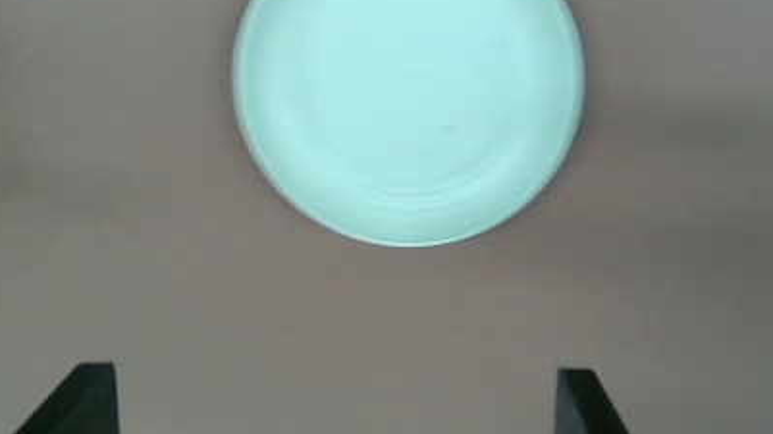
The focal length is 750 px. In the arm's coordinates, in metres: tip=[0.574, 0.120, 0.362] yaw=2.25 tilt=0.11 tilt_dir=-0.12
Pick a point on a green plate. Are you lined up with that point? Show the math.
Green plate: at (407, 76)
Where the gripper would land: (412, 99)
Error right in the picture ≈ -0.002 m
Error up in the picture ≈ 0.016 m
Picture right, in the arm's axes = (cos(yaw), sin(yaw)) = (cos(2.25), sin(2.25)) = (-0.628, 0.778)
Picture up, in the arm's axes = (-sin(yaw), cos(yaw)) = (-0.778, -0.628)
Move = error right × picture right + error up × picture up = -0.002 × (-0.628, 0.778) + 0.016 × (-0.778, -0.628) = (-0.011, -0.012) m
New position = tip + move = (0.574, 0.120) + (-0.011, -0.012) = (0.563, 0.108) m
Length of the move = √((-0.011)² + (-0.012)²) = 0.016 m
Lined up (within 0.02 m)? 0.016 < 0.02, so yes
